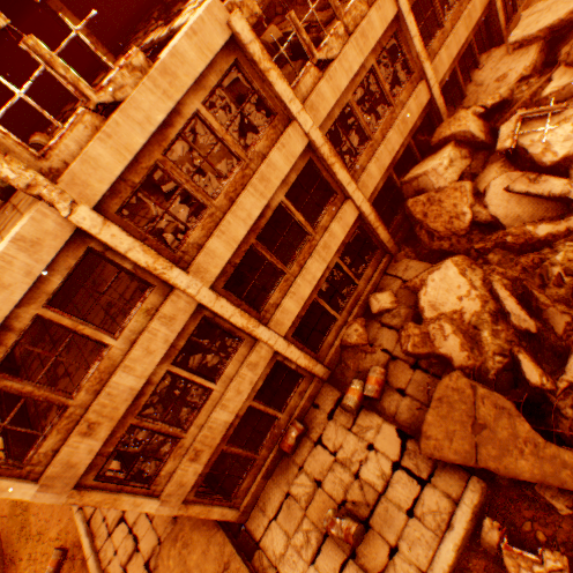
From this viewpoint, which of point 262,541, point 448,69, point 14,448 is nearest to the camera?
point 14,448

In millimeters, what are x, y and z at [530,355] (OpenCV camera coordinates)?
(5966, 1658, 8896)

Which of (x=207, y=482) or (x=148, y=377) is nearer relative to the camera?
(x=148, y=377)

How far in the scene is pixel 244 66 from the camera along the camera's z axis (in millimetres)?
7998

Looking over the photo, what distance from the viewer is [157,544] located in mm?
13268

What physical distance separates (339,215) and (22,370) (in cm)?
1042

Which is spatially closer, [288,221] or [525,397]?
[525,397]

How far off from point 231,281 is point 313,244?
340 centimetres

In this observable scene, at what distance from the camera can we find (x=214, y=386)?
32.3 ft

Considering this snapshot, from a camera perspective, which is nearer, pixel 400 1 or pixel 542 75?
pixel 400 1

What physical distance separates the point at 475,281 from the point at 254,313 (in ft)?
20.2

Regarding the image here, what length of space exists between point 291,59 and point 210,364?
919cm

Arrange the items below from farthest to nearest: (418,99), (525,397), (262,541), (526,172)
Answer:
1. (418,99)
2. (262,541)
3. (526,172)
4. (525,397)

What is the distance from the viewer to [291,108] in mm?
8814

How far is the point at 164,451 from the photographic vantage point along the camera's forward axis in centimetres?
1047

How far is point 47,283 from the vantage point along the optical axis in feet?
22.4

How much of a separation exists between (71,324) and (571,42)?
15988mm

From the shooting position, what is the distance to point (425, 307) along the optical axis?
10914 millimetres

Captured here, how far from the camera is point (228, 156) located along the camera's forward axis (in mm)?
9721

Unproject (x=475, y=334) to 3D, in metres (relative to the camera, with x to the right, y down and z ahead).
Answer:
(5.12, 1.28, 9.90)

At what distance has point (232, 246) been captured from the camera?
8.90 meters

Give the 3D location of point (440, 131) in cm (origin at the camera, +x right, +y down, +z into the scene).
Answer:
(523, -528, 1213)

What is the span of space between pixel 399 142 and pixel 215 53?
22.3ft
